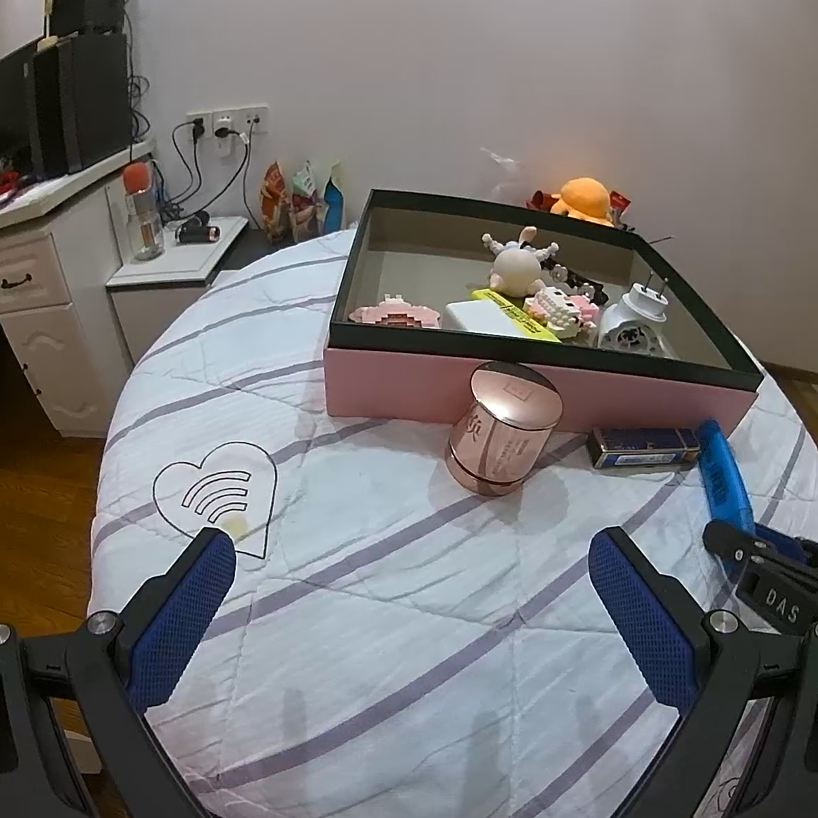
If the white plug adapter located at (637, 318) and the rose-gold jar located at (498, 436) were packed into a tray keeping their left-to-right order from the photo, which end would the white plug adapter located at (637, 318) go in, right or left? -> Right.
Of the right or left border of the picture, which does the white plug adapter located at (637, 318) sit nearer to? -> Right.
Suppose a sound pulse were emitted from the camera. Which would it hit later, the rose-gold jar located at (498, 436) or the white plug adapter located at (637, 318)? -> The white plug adapter.
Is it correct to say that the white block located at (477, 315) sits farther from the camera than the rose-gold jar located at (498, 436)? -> Yes.
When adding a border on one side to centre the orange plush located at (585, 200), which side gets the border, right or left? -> Right.
